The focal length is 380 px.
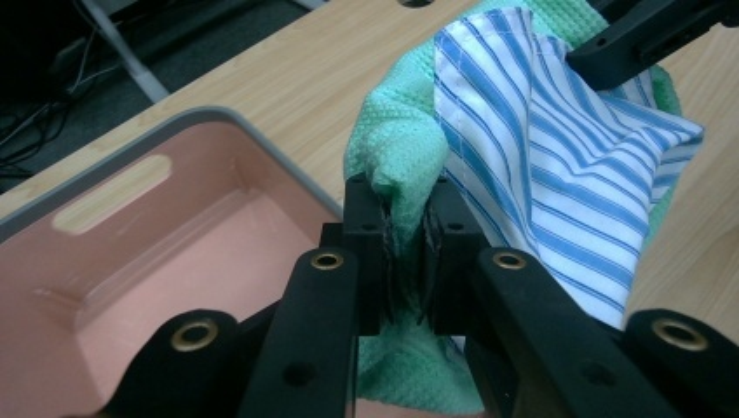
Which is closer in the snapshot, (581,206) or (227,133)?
(581,206)

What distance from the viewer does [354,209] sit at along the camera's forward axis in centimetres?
8.9

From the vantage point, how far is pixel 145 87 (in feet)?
4.92

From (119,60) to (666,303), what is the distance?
200.7 centimetres

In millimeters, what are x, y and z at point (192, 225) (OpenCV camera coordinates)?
(-148, 13, 314)

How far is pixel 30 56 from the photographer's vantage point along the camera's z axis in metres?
1.21

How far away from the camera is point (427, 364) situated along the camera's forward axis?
0.09 m

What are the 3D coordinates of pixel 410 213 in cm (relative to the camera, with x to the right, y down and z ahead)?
(1.0, 0.1, 9.1)

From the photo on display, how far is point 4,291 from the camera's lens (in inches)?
9.30

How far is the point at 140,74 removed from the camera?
1.54 m

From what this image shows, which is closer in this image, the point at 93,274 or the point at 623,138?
the point at 623,138

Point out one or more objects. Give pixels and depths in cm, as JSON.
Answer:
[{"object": "striped cloth", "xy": [558, 148], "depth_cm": 12.0}, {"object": "pink bin", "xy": [131, 262], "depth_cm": 30.0}]

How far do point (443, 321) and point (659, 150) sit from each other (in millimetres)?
115

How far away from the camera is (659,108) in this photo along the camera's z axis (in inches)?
6.29

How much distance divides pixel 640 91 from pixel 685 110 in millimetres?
257

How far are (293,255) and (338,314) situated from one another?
0.24 metres

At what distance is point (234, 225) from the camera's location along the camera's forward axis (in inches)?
12.30

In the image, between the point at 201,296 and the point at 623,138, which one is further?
the point at 201,296
